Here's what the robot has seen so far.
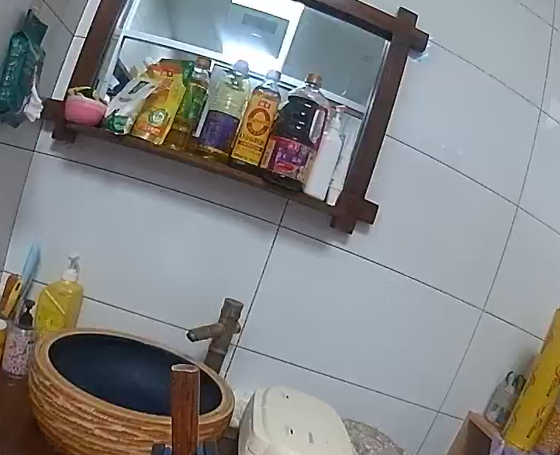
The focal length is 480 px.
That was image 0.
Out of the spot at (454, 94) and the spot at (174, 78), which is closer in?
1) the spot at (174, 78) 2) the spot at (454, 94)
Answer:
1
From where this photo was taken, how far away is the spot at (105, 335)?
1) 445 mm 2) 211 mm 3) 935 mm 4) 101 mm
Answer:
3
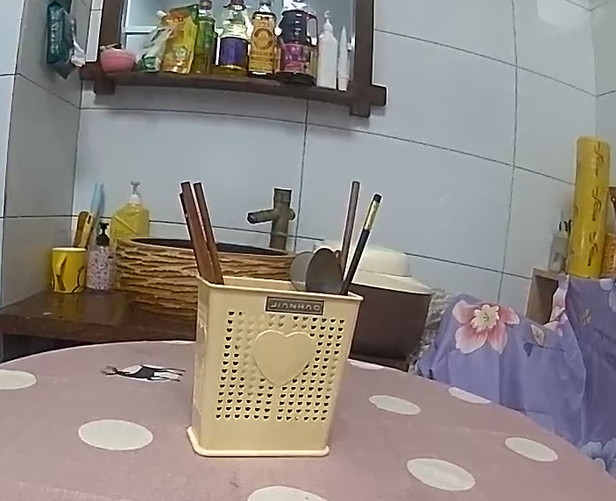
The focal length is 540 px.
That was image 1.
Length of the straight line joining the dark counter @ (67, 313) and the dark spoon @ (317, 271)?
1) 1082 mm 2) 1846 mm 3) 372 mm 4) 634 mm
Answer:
4
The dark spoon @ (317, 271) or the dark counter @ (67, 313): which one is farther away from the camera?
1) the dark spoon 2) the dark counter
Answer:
2
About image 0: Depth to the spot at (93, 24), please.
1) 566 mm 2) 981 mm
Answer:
2
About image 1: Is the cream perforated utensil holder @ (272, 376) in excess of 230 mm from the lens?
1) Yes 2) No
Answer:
1
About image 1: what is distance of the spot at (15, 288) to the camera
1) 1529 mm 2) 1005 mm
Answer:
2
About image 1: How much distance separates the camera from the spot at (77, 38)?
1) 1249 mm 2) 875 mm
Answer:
1
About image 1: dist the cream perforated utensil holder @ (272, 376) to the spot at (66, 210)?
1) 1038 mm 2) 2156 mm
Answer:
1
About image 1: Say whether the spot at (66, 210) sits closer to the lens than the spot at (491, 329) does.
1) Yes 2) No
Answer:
2
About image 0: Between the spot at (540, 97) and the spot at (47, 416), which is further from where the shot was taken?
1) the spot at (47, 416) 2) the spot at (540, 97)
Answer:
2
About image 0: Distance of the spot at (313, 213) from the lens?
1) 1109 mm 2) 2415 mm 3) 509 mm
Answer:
1
